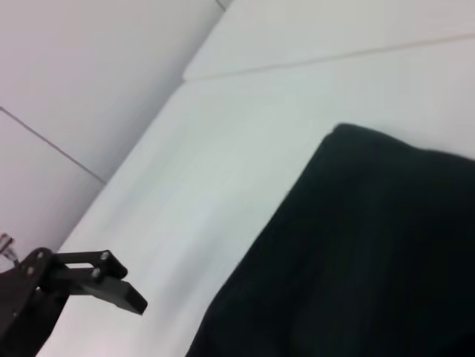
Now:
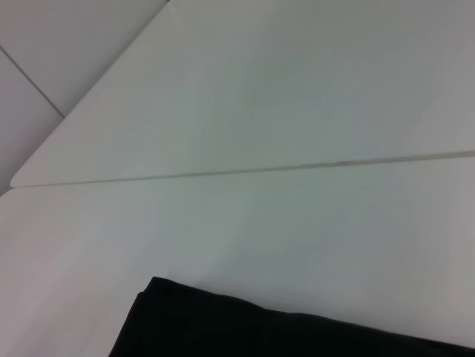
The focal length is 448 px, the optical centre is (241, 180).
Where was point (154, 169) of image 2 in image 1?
[326, 52]
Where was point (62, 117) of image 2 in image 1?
[224, 11]
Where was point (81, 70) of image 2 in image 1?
out of view
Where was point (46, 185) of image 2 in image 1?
[217, 77]
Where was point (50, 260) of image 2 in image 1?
[231, 141]
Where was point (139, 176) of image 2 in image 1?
[310, 60]
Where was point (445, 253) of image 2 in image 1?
out of view
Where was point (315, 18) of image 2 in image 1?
out of view
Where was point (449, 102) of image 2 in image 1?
out of view
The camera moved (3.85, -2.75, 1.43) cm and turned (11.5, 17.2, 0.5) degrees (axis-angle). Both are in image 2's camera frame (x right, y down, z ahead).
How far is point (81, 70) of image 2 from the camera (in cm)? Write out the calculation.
Same point in image 1: out of view, so can't triangulate
Depth ~ 88.3 cm
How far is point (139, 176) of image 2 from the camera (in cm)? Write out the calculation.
Same point in image 1: (310, 60)
Lens distortion: small
Without the rotation = (310, 60) rotated by (-11.5, -17.2, -0.5) degrees = (173, 153)
Shift in x = 173 - 139 = 34 px
Pixels from centre = 173 - 241 = -68 px
Depth = (focal length * move right - pixels from centre * move ahead) / shift = (448 * 3.85 - (-68) * 1.43) / 34 = (1724.8 - (-97.24)) / 34 = 1822.04 / 34 = 53.6 cm
